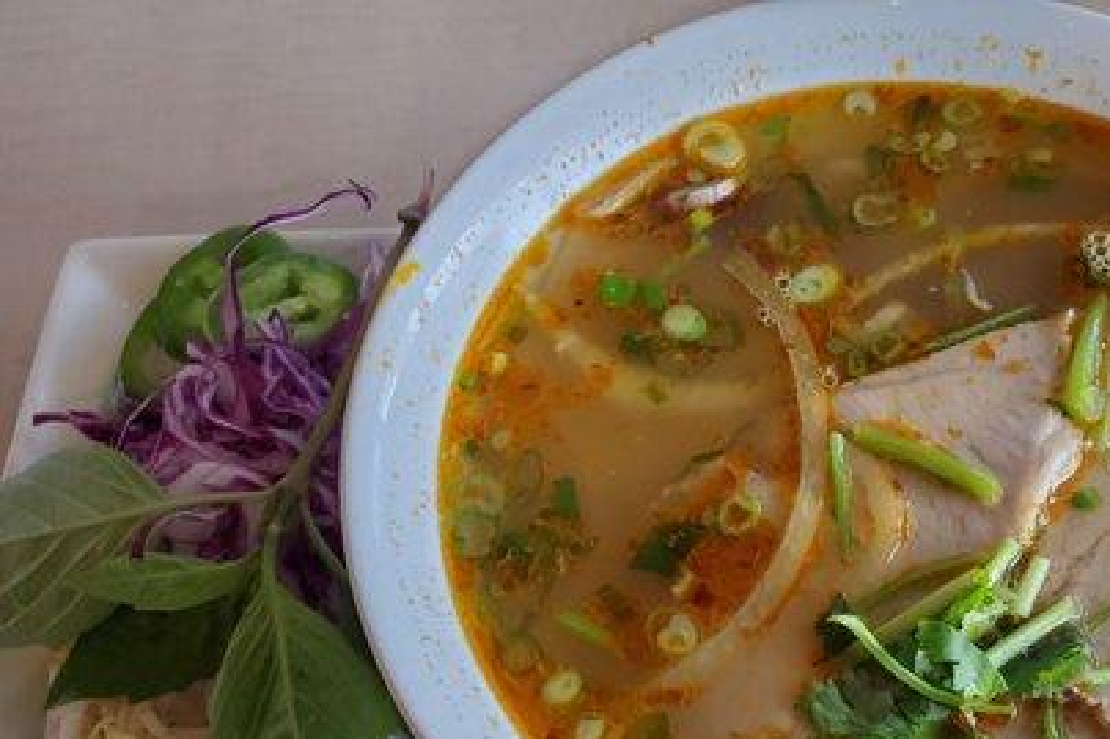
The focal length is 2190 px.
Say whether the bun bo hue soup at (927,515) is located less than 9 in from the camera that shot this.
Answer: no
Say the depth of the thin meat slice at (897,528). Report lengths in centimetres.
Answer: 39.1 cm
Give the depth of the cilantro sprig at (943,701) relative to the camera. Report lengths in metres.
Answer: 0.364 m
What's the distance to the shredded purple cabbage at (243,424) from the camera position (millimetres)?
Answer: 420 mm
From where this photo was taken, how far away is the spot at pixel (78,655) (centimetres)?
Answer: 39.5 cm
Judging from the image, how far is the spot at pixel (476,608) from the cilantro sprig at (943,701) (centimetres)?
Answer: 8.5 cm
